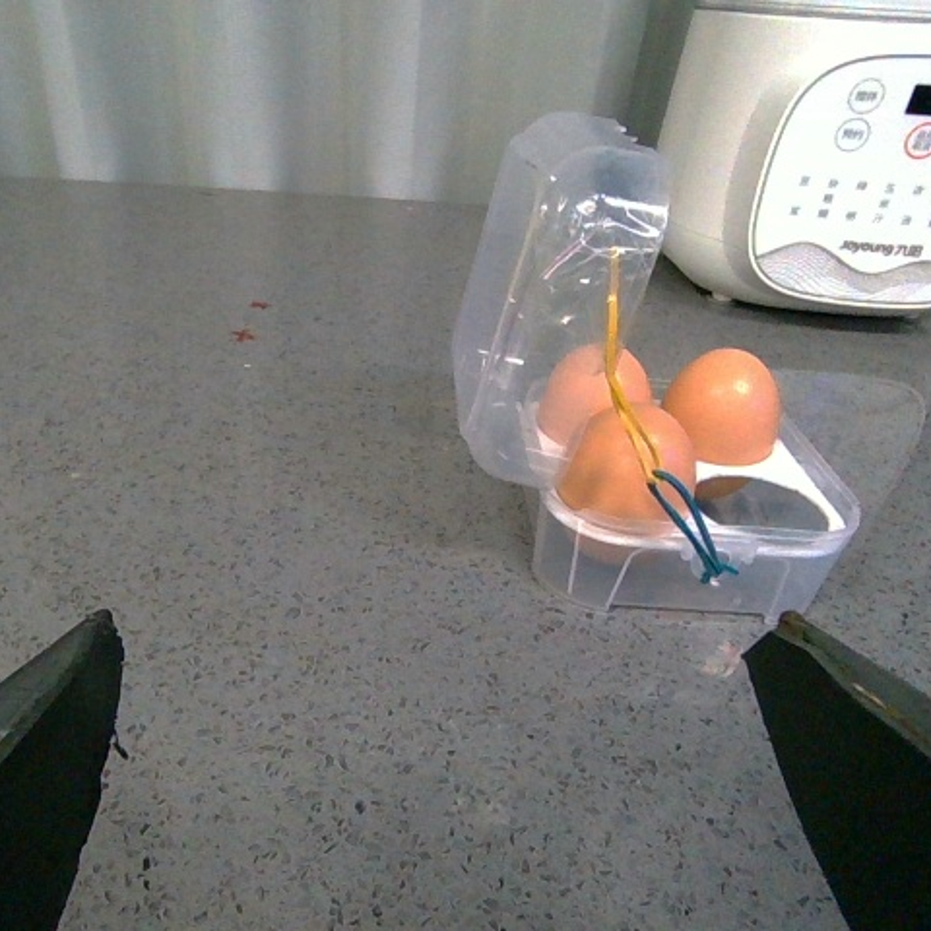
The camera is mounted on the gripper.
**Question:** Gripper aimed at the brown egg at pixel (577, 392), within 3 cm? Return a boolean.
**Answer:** False

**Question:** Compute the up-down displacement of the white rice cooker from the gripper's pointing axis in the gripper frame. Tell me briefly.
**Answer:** Just 2.0 cm up.

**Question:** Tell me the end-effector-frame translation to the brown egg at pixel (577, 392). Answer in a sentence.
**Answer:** Shift 6.3 cm to the right, 3.7 cm down and 16.4 cm forward.

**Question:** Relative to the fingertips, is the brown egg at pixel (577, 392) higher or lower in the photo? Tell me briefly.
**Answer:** The brown egg at pixel (577, 392) is higher in the photo.

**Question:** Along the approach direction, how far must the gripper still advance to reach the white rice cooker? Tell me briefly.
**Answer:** Looks like 37.5 cm.

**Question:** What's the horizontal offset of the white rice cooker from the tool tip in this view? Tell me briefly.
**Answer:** It's 24.0 cm to the right.

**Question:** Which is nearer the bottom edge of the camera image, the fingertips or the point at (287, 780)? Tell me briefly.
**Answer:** The point at (287, 780) is nearer the bottom of the camera image than the fingertips.

